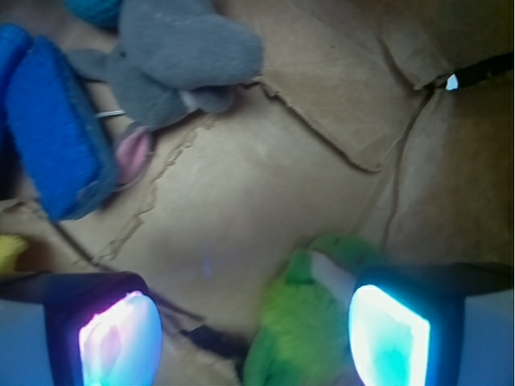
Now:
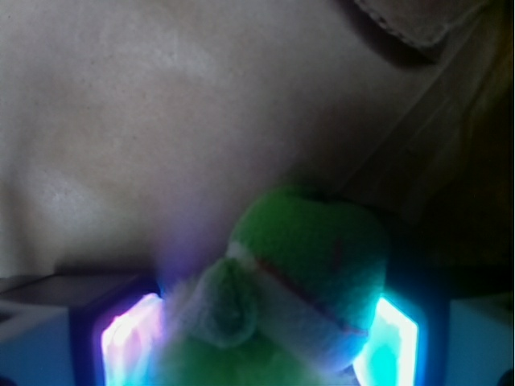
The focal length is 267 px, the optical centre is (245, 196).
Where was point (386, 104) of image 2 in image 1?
[364, 189]
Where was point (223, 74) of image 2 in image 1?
[307, 188]
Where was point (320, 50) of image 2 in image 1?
[338, 175]
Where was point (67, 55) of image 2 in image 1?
[250, 187]
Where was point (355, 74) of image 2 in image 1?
[351, 181]
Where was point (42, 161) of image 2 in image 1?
[241, 228]
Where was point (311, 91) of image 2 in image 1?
[338, 189]
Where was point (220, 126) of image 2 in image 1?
[308, 206]
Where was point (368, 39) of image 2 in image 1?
[354, 168]
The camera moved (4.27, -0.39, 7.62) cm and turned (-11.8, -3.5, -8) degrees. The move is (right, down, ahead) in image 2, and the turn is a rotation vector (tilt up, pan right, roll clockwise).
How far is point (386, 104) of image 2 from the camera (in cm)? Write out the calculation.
Same point in image 1: (364, 189)
Lens distortion: too large to triangulate
Estimated depth ≈ 4.7 cm
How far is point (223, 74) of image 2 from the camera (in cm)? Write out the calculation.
Same point in image 1: (307, 188)
Lens distortion: small
Without the rotation = (307, 188) rotated by (11.8, 3.5, 8) degrees = (331, 142)
Disparity in x = 331 - 223 = 108 px
Pixels from centre = 331 - 245 = 86 px
Depth = (focal length × move right - pixels from centre × move ahead) / disparity = (267 × 4.27 - 86 × 7.62) / 108 = (1140.09 - 655.32) / 108 = 484.77 / 108 = 4.5 cm
